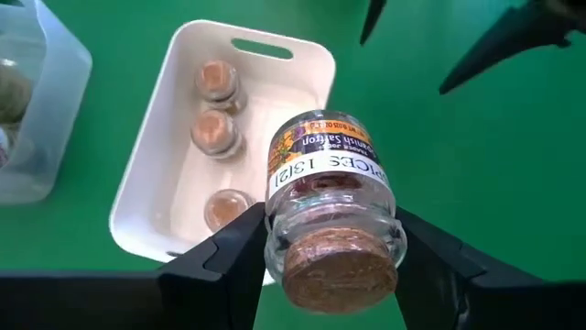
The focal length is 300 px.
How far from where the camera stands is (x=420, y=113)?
311mm

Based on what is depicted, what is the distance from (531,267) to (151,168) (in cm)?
36.2

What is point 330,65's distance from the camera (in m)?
0.239

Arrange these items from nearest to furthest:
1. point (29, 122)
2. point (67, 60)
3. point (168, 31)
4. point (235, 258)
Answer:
point (235, 258)
point (29, 122)
point (67, 60)
point (168, 31)

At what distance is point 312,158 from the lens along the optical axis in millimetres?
86

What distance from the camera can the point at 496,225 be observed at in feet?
0.951

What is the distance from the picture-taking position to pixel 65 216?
11.68 inches

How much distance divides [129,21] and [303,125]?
0.340 meters

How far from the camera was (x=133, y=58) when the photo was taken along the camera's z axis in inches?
12.85

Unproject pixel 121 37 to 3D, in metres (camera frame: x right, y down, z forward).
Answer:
(-0.197, -0.148, 0.331)

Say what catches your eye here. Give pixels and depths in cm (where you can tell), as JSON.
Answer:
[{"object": "white rectangular plastic tray", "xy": [274, 55]}, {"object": "printed label", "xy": [328, 165], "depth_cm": 8.3}]

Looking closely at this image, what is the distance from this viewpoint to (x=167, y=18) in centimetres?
33.4

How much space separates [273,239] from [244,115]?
0.799 ft

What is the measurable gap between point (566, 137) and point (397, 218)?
33.2cm

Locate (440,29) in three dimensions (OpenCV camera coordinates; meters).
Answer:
(0.161, -0.154, 0.327)

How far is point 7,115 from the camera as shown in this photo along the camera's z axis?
281mm

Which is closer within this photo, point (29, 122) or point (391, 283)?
point (391, 283)

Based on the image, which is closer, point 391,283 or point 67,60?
point 391,283
